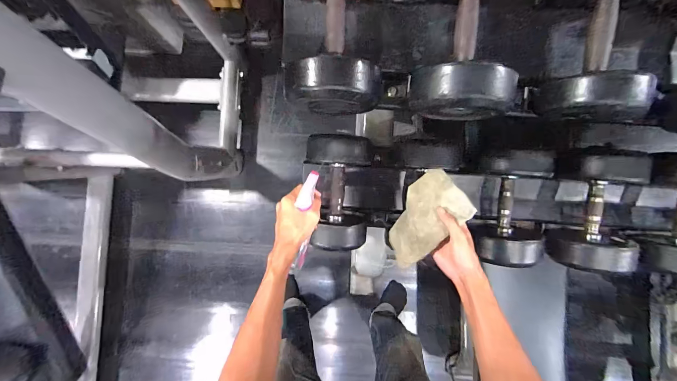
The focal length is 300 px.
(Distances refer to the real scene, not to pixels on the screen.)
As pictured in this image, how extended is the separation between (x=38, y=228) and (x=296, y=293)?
1194mm

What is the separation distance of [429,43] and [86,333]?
176.2 cm

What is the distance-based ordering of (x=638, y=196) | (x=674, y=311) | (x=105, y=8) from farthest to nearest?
(x=674, y=311), (x=105, y=8), (x=638, y=196)

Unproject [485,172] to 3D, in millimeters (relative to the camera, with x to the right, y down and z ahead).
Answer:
(379, -48, 767)

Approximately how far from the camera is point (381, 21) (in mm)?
537

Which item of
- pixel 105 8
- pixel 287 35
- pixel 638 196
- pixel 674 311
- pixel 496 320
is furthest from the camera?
pixel 674 311

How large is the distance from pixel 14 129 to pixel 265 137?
129.4 cm

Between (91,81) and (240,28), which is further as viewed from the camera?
(240,28)

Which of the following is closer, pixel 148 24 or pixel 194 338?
pixel 148 24

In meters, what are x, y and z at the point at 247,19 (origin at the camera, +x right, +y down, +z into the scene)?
(-0.356, -0.669, 1.166)

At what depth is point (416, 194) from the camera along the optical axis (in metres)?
0.526

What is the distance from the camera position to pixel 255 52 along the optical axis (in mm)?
1284

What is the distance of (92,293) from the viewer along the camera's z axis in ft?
4.365

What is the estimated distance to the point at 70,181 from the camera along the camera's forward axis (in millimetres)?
1371

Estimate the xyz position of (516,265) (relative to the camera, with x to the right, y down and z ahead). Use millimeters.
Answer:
(414, 175, 691)

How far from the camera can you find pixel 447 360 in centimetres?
132.5

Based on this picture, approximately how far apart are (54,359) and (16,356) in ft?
0.443

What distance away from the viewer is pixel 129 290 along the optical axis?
138.5 cm

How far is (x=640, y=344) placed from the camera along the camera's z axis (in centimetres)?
129.3

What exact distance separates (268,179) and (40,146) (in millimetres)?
1152

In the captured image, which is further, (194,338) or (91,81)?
(194,338)

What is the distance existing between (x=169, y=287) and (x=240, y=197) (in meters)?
0.528

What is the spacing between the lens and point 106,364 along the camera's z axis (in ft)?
4.448
